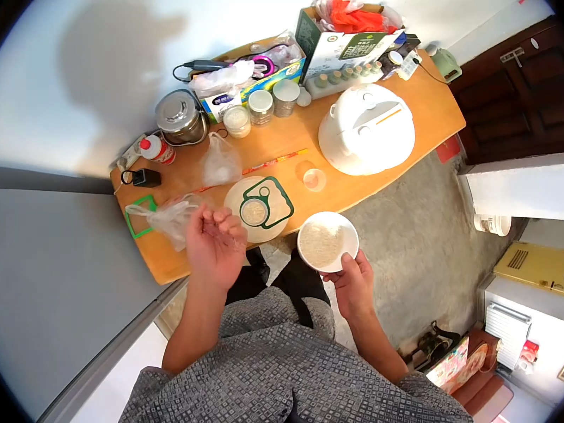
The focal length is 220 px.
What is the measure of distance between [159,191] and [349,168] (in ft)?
2.216

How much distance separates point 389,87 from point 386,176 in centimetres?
41.9

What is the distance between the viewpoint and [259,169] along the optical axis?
2.400 ft

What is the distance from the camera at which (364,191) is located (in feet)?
2.599

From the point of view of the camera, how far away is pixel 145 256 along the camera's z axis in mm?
703

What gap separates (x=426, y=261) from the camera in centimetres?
150.5

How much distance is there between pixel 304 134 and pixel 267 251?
865 mm

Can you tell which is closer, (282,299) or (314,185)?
(282,299)

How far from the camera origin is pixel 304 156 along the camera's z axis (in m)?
0.746

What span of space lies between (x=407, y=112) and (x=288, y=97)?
14.46 inches

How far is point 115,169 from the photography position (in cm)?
67.2

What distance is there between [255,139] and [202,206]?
0.965 feet

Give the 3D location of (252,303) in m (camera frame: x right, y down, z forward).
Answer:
(-0.077, 0.235, 0.521)

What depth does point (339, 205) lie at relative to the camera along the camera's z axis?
785 millimetres

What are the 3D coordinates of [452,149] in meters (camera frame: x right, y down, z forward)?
(1.647, -0.609, 1.548)

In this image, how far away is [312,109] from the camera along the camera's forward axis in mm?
729

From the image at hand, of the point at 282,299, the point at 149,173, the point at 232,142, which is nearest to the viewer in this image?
the point at 282,299

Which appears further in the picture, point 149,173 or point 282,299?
point 149,173

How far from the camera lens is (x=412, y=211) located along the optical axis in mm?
1488

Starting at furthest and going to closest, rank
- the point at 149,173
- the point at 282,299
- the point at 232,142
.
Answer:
the point at 232,142, the point at 149,173, the point at 282,299

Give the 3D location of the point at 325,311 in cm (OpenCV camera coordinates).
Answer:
(11.3, 26.6, 52.4)

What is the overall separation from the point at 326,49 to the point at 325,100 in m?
0.240
